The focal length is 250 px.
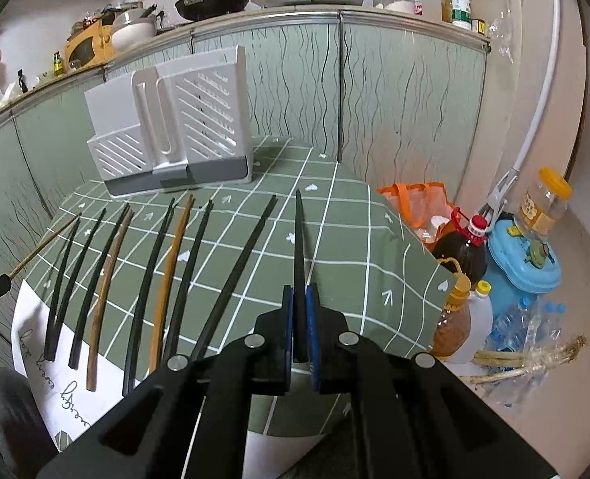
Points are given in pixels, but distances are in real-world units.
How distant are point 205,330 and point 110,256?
0.163 m

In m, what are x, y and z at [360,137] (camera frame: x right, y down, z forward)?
(0.195, -0.300, 0.668)

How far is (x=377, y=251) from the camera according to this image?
218 mm

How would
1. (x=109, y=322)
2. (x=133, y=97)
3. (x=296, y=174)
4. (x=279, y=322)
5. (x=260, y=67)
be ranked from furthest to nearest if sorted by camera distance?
(x=260, y=67) > (x=296, y=174) > (x=133, y=97) > (x=109, y=322) > (x=279, y=322)

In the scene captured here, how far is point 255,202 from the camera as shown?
287mm

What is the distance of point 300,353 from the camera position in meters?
0.106

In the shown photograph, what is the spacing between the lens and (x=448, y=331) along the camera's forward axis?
13.60 inches

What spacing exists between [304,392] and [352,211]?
0.192 meters

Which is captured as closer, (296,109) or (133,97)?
(133,97)

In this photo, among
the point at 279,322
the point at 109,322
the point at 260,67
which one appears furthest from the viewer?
the point at 260,67

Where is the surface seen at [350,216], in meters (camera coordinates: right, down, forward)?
(0.059, -0.024, 0.260)

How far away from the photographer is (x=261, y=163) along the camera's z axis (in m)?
0.368

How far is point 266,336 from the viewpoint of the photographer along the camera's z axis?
0.086 m

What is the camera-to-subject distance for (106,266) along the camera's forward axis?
21.1cm

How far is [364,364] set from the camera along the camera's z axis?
2.66 inches

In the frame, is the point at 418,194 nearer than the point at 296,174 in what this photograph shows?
No

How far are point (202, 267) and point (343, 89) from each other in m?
0.612

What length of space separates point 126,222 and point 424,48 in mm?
770

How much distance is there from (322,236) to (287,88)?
1.880ft

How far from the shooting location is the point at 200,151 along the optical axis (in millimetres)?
286

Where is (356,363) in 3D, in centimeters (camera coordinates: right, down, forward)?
(1.9, 3.9, 7.0)

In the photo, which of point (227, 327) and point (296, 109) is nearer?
point (227, 327)

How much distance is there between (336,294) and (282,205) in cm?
13.2
